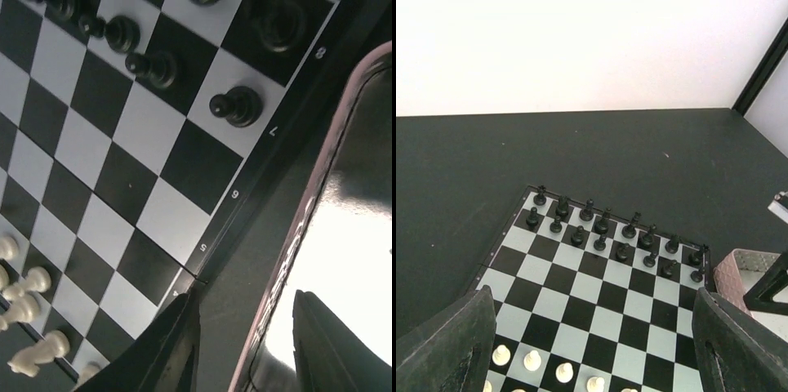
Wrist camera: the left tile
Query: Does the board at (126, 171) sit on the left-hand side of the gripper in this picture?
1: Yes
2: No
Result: 1: Yes
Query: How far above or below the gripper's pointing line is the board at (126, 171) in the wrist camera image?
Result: up: 1.4 centimetres
